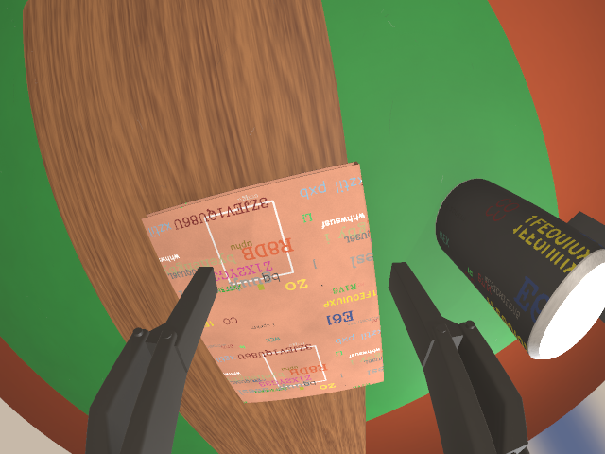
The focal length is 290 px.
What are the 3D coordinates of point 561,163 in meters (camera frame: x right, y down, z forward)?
(1.008, -0.249, 0.782)

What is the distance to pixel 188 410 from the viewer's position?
0.961 ft

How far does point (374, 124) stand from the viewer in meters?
0.170

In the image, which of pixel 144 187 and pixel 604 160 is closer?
pixel 144 187

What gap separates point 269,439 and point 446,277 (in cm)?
32.3

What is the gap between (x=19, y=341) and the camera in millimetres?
258

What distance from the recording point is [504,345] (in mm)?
269

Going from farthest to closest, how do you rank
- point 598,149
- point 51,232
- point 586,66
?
point 598,149 → point 586,66 → point 51,232

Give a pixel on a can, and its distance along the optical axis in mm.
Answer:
(525,265), 105 mm

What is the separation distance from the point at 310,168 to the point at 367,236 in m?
0.059

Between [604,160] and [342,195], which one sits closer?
[342,195]

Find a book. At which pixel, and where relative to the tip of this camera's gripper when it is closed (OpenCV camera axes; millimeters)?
[282,282], offset (-15, 9, 36)

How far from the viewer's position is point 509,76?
0.154 meters

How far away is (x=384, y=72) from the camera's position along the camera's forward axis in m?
0.157

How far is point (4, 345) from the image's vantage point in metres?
1.162

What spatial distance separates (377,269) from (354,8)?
18.3 cm

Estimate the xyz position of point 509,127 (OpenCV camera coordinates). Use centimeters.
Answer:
(15.7, -7.6, 16.9)

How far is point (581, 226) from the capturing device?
2.663 feet

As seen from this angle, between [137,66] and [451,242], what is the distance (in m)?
0.237
